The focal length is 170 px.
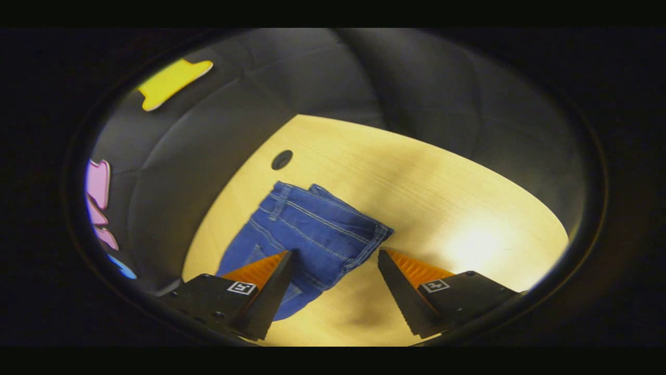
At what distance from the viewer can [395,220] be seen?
0.169m

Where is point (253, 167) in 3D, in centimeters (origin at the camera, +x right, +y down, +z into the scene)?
(-18.0, -6.1, 33.8)

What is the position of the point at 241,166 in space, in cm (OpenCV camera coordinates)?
(-23.3, -7.0, 36.6)

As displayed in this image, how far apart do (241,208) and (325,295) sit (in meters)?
0.247

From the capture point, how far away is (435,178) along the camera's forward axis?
0.167 meters

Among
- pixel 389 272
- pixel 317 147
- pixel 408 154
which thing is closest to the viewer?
pixel 389 272

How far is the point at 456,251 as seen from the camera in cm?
12.4

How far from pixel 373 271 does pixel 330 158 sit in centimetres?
18.5

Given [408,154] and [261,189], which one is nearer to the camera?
[408,154]

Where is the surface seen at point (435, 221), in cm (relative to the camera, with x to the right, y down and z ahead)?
(10.7, 3.5, 14.9)

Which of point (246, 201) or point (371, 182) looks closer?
point (371, 182)

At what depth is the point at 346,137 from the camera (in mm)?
253

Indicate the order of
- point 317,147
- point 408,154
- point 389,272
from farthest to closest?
point 317,147 > point 408,154 > point 389,272

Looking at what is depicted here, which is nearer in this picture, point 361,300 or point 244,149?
point 361,300

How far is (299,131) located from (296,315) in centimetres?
36.7

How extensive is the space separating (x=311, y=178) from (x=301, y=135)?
0.128m

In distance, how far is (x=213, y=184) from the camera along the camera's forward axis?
322 mm

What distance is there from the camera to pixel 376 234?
0.164 m

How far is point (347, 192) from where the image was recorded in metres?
0.208

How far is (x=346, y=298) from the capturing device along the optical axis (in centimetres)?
14.9

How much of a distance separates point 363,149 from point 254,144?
0.267 meters

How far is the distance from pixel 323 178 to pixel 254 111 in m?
0.238

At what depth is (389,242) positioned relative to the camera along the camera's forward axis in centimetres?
16.0
